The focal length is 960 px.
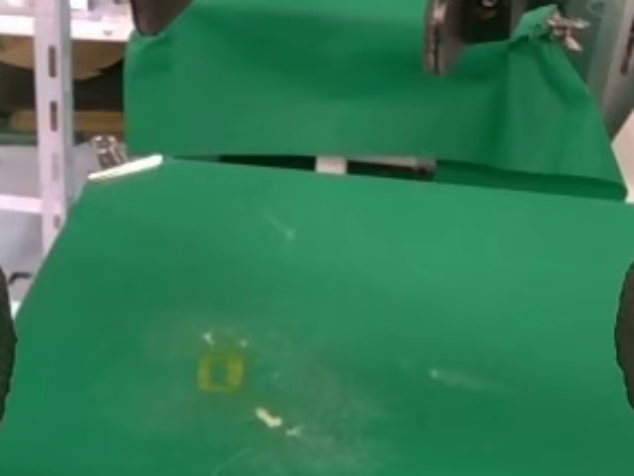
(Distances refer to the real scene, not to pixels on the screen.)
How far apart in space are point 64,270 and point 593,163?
860mm

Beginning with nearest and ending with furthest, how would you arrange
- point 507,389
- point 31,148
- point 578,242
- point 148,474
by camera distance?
point 148,474
point 507,389
point 578,242
point 31,148

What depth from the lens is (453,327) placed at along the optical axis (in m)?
0.75

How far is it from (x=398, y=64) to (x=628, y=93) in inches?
30.46

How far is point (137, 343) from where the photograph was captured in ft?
2.29

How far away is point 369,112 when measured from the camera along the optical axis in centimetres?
143.9

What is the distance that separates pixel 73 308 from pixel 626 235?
0.49 m

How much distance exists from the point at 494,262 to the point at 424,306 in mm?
94

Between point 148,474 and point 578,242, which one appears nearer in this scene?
point 148,474

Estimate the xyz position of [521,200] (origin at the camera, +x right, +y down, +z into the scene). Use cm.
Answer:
(19.0, -3.5, 91.5)

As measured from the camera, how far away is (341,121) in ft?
4.74

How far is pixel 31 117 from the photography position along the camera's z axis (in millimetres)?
1867

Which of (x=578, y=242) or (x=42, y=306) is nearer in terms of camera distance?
(x=42, y=306)

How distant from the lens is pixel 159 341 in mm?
701

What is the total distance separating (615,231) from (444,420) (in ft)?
1.03

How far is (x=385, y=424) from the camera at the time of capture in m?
0.65

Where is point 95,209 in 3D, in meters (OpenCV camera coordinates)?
(-0.198, -0.025, 0.836)

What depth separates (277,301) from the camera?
75.5 centimetres

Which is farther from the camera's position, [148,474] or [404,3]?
[404,3]

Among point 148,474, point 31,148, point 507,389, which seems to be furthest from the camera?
point 31,148

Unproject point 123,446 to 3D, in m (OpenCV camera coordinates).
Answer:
(-0.126, 0.136, 0.614)

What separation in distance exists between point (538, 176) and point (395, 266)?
0.70 m

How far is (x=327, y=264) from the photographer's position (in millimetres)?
803
